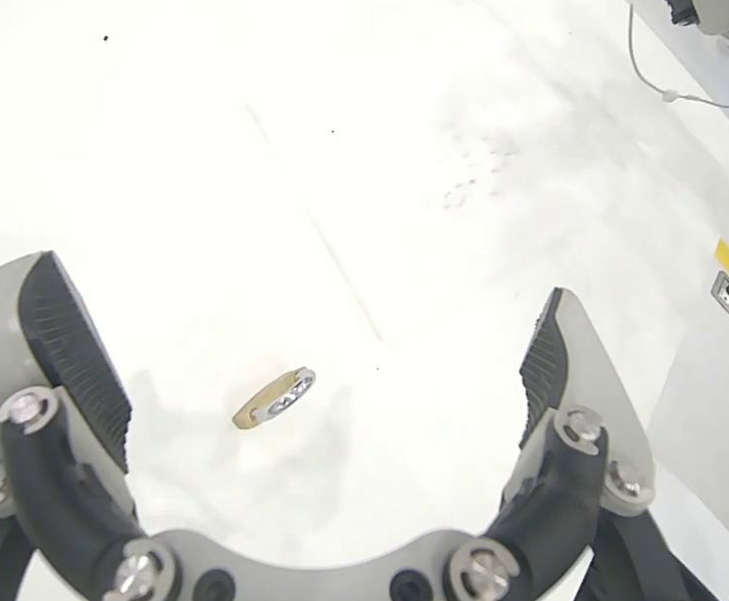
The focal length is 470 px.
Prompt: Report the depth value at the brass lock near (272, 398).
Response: Maybe 27.7 cm.

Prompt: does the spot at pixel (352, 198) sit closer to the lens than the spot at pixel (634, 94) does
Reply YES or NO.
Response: YES.

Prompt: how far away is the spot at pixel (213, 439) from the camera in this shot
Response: Roughly 26.4 cm.

